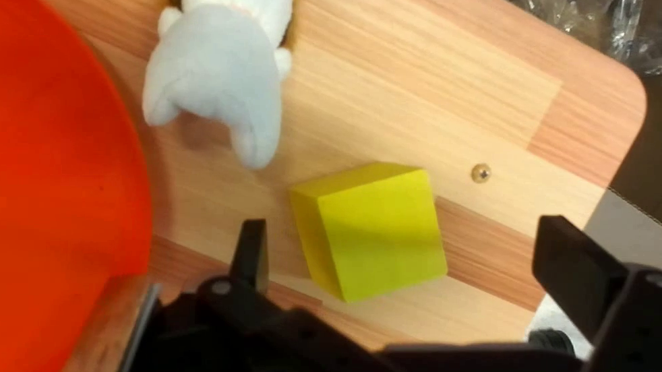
How long would a straight line from the yellow block at (383, 234) to the cream-white doll at (219, 62) be (centimeters)? 8.0 cm.
I want the depth gap: how far behind the cream-white doll at (219, 62) is the yellow block at (383, 234) (centimeters)? 3.8 cm.
what is distance of the point at (437, 147) to the camera
I need it in centimeters. 19.9 cm.
If I'm looking through this camera, how far away is the point at (186, 191) (centimeters)? 19.1 cm.
What's the distance from my viewpoint to the point at (219, 209) (centimeters)? 19.4 cm.
What's the z-distance of the point at (430, 238) from the camera (centimeters)? 17.6 cm.
